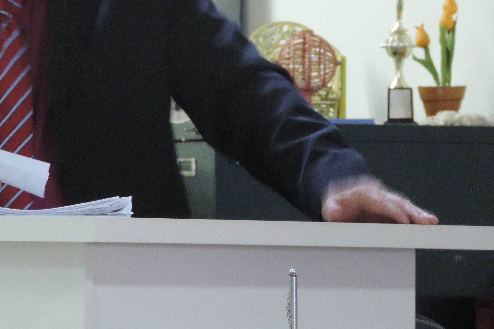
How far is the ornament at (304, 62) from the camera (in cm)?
1278.0
